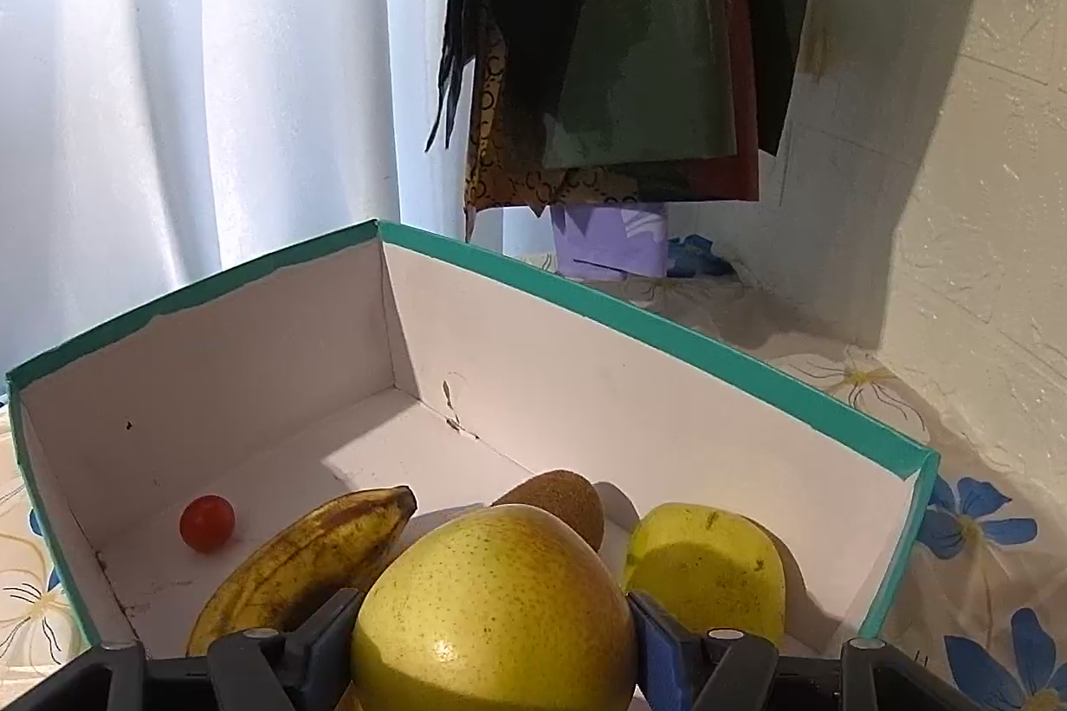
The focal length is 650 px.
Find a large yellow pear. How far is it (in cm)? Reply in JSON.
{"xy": [493, 645], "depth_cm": 9.9}
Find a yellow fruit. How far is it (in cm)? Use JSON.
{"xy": [709, 576], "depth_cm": 20.4}
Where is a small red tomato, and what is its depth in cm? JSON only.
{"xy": [207, 521], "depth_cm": 27.6}
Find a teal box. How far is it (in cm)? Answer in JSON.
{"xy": [207, 303], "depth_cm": 27.6}
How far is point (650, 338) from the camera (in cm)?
23.3
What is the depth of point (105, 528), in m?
0.279
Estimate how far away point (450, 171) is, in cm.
49.6
